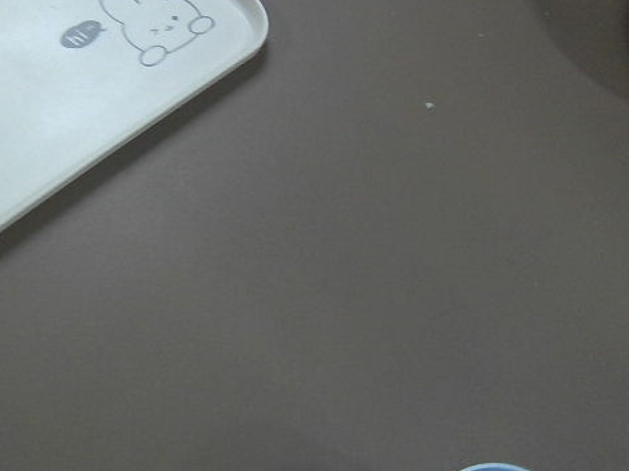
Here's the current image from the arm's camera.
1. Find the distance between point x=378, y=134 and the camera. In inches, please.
~15.7 inches
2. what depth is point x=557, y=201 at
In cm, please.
~41.3 centimeters
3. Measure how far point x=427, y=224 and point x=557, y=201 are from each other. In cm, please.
~9.6 centimeters
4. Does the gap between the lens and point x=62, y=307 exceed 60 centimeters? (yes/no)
No
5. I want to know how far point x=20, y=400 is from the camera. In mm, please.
~289 millimeters
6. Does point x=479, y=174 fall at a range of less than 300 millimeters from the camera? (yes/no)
No
